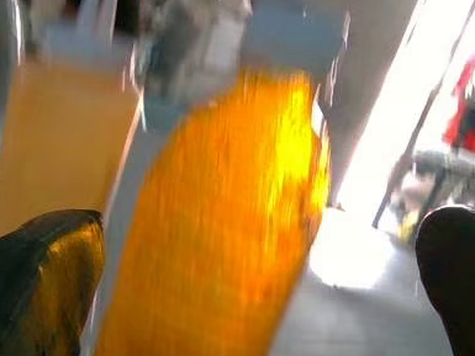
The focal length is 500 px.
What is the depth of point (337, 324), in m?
0.37
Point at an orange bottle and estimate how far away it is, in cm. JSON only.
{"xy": [232, 198], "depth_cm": 12.1}
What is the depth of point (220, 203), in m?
0.12
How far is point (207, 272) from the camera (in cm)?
12.4
